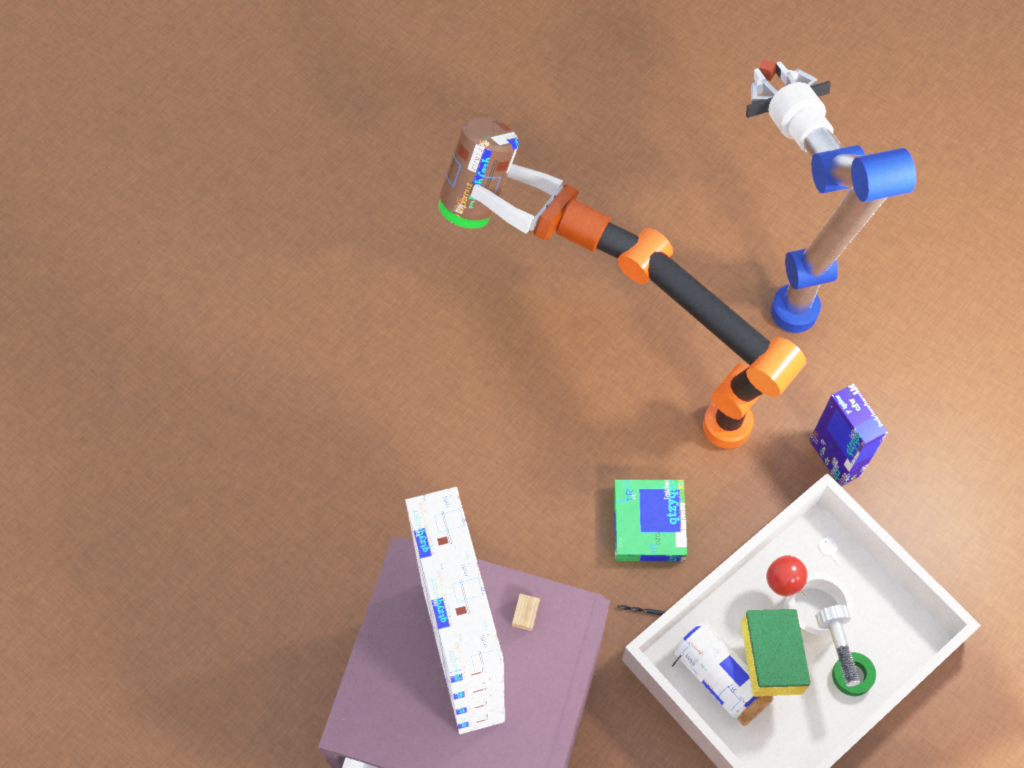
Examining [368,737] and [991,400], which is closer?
[368,737]

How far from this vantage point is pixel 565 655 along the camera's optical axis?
175.5 cm

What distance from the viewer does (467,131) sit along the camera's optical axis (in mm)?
2095

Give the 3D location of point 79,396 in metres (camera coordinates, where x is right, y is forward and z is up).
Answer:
(-0.676, 2.258, -0.020)

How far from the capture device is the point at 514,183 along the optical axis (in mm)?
2423

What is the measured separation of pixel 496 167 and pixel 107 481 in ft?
2.49

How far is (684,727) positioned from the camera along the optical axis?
6.661 ft

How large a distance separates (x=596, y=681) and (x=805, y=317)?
665 millimetres

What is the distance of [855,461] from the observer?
2101mm

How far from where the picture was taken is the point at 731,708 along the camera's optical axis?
200.6 cm

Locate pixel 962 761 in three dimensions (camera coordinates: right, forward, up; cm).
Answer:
(63.1, 202.2, -52.9)

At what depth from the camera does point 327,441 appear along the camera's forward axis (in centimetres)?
222.6

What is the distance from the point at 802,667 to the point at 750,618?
0.10 m

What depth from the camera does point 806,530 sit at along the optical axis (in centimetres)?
216.2

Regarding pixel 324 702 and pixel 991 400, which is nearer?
pixel 324 702

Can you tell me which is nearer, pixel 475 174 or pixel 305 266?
pixel 475 174

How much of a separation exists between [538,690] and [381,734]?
7.64 inches
